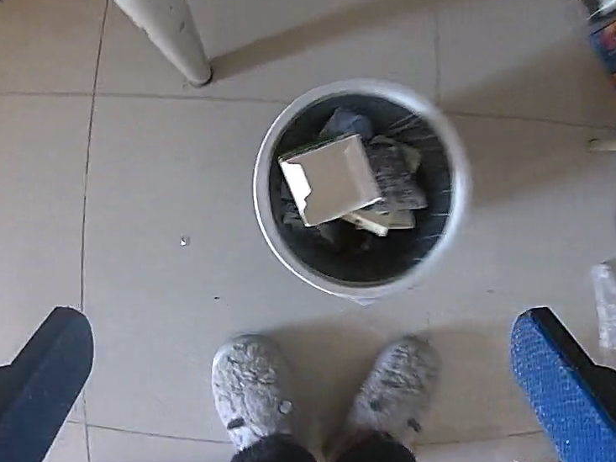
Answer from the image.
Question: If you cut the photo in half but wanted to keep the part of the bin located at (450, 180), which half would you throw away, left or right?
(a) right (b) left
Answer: (b)

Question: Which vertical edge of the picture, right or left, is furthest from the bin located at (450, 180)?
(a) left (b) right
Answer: (a)

